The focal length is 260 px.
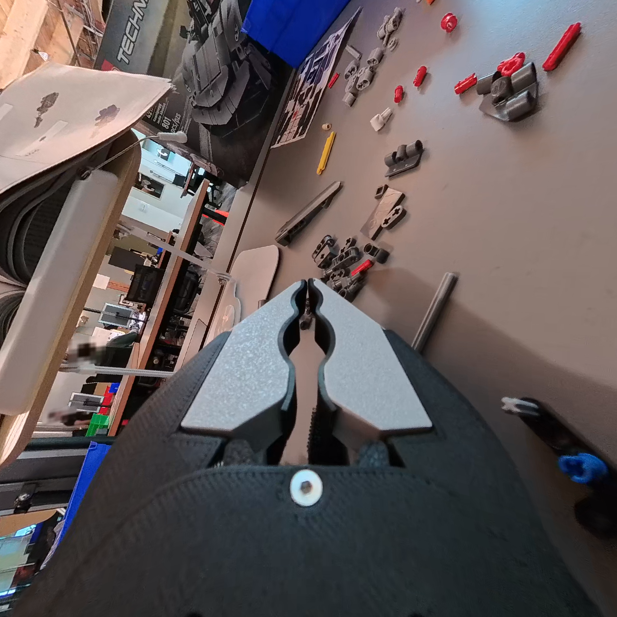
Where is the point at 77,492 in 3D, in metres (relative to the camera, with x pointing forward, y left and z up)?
(0.357, 0.319, -0.254)

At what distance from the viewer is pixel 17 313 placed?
199 mm

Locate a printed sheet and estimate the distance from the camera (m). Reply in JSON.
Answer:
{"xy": [307, 86], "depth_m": 0.384}

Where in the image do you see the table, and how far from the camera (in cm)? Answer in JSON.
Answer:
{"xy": [500, 267], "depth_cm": 10.4}

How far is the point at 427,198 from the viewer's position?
0.470ft

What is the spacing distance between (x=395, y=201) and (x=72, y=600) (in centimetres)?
18.4

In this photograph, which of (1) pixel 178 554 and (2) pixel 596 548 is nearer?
(1) pixel 178 554

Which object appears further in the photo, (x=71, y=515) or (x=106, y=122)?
(x=71, y=515)

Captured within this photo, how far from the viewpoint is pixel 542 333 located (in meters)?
0.087

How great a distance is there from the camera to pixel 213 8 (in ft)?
1.376

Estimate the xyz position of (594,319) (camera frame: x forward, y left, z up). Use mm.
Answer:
(79, -87, -3)

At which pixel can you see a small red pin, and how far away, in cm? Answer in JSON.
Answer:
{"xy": [362, 267], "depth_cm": 16.3}

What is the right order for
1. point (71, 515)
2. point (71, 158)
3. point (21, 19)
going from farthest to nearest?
point (21, 19) → point (71, 515) → point (71, 158)

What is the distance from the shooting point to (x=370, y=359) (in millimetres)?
83

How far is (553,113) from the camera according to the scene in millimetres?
104

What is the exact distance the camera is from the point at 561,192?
3.72 inches

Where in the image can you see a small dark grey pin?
[305, 318]

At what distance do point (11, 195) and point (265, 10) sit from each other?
43.4cm

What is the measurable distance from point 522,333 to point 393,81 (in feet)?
0.718

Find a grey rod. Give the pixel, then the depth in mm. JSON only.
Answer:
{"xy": [434, 310], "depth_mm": 116}

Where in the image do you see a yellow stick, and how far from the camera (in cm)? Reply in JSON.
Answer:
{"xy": [325, 153], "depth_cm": 25.8}

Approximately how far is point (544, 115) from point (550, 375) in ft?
0.347

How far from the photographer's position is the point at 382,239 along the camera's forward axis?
0.534 ft
